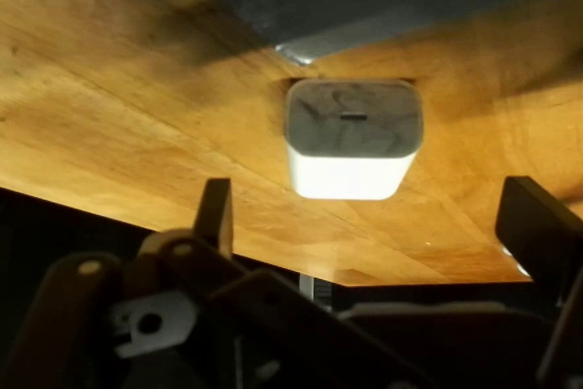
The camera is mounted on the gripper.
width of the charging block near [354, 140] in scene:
0.041 meters.
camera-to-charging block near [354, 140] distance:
0.145 meters.
